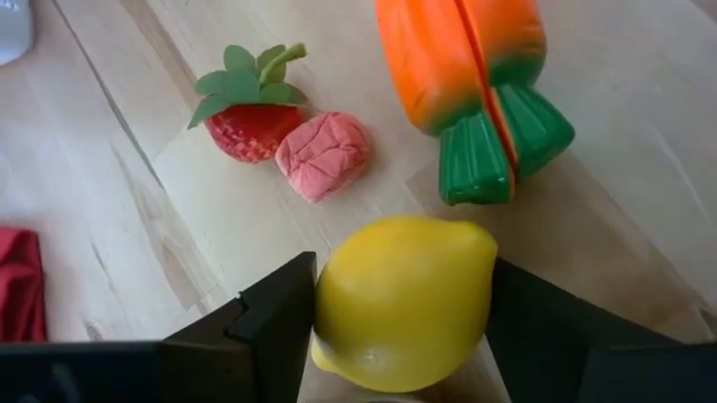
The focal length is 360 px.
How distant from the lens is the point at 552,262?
12.0cm

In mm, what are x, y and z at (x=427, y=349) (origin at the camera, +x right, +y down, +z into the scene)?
(17, 36, 91)

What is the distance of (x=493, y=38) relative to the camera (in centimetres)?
8.5

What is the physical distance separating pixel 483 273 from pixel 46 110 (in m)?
0.271

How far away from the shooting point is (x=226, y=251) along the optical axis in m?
0.174

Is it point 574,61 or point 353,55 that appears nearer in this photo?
point 574,61

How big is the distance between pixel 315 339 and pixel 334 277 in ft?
0.071

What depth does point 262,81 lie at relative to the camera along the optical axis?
12.1cm

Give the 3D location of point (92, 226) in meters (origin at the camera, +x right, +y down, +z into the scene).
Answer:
(-0.157, 0.013, 0.209)

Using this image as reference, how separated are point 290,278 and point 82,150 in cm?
20.2

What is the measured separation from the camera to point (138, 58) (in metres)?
0.198

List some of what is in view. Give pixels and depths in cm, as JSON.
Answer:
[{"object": "strawberry", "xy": [249, 118], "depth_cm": 12.4}, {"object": "lemon", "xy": [400, 302], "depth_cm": 9.0}, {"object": "carrot", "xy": [471, 77], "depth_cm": 8.8}]

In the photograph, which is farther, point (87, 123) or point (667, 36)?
point (87, 123)

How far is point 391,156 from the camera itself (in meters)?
0.143

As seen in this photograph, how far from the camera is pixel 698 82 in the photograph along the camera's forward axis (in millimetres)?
111

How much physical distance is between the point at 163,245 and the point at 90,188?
6.6 cm

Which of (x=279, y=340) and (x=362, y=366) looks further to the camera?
(x=362, y=366)

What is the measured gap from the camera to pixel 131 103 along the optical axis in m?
0.199
